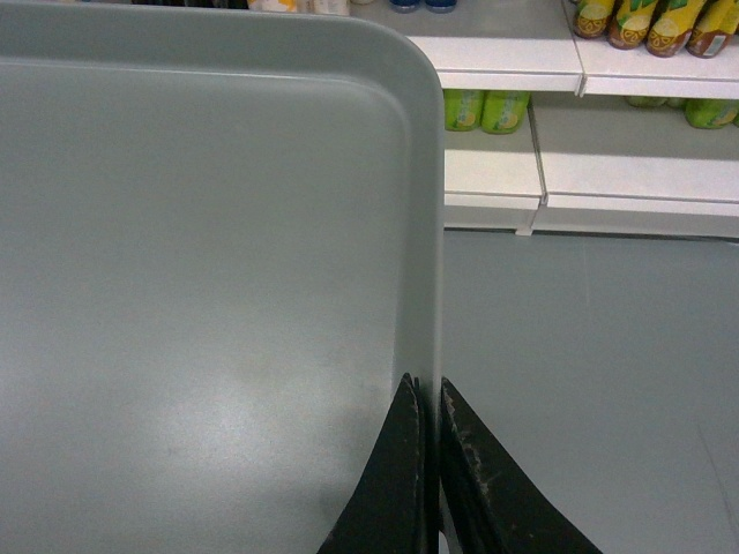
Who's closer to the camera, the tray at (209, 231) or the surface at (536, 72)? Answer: the tray at (209, 231)
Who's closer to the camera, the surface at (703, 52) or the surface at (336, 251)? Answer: the surface at (336, 251)
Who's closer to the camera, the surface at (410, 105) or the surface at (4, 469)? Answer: the surface at (4, 469)
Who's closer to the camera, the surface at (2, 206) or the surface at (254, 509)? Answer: the surface at (254, 509)
